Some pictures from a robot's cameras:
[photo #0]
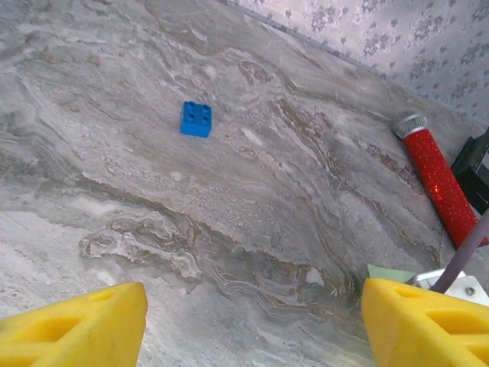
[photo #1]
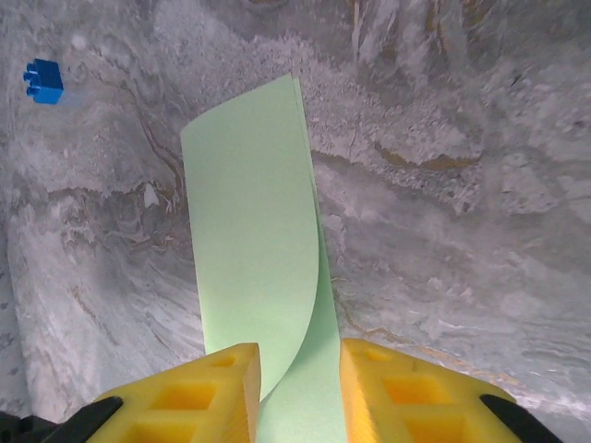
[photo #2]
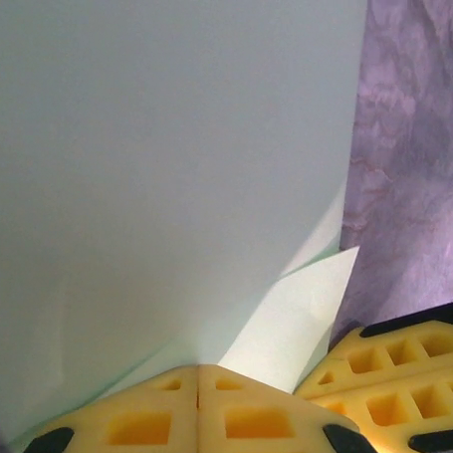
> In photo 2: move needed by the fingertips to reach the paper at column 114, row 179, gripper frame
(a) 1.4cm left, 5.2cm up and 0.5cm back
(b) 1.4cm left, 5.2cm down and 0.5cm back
(a) 1.4cm left, 5.2cm up and 0.5cm back
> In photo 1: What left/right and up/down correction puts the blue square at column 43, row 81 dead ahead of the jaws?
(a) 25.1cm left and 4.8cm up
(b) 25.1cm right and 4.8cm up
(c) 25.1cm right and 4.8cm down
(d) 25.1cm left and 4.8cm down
(a) 25.1cm left and 4.8cm up
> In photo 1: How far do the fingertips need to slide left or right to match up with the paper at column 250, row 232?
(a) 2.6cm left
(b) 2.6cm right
(a) 2.6cm left
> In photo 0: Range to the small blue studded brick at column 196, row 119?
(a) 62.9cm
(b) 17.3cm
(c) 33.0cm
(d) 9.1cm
(c) 33.0cm
